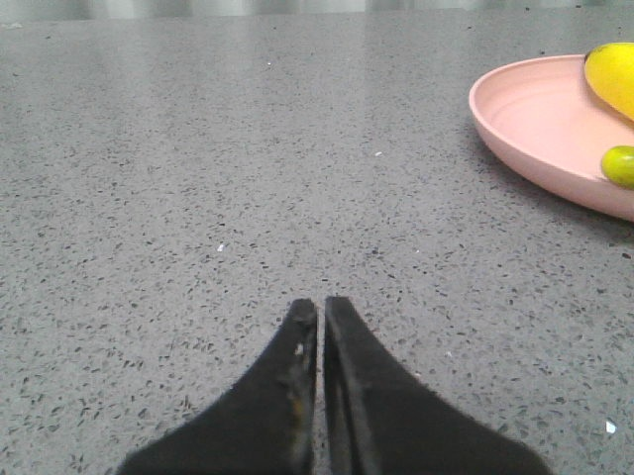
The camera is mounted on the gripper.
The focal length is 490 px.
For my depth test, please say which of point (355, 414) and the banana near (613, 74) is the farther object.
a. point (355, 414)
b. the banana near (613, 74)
b
